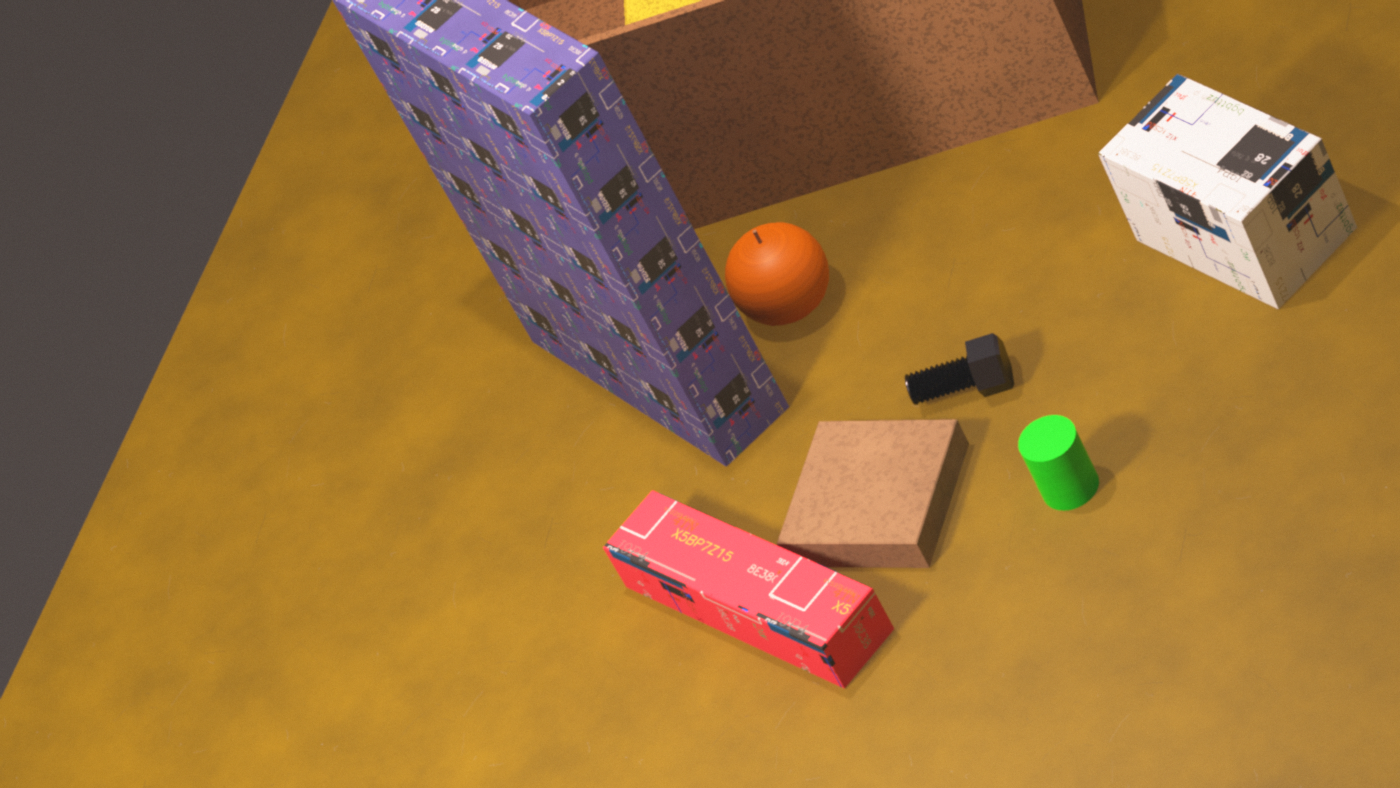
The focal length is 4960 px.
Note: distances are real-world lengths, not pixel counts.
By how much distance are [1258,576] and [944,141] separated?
43.6 centimetres

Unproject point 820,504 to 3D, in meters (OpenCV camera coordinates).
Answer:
(0.070, 0.064, 2.875)

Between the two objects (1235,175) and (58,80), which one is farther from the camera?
(58,80)

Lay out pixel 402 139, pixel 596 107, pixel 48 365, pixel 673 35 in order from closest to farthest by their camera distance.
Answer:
1. pixel 596 107
2. pixel 673 35
3. pixel 402 139
4. pixel 48 365

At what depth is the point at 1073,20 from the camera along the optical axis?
3046mm

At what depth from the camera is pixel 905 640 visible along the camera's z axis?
2814mm

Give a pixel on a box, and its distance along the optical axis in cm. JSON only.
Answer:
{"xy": [1228, 190], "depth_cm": 284.3}

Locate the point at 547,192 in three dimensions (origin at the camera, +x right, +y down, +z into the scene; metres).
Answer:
(-0.087, -0.115, 2.828)

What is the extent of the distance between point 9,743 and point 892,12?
698 mm

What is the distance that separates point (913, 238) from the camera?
9.933 ft

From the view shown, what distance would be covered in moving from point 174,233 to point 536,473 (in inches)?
57.16

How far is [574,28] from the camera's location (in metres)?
3.273

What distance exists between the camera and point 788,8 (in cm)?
297.8

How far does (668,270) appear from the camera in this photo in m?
2.861

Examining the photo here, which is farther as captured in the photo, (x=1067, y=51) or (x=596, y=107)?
(x=1067, y=51)

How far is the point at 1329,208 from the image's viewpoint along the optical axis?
9.423 ft

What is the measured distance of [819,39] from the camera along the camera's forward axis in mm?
2997

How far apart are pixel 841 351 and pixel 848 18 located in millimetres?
201
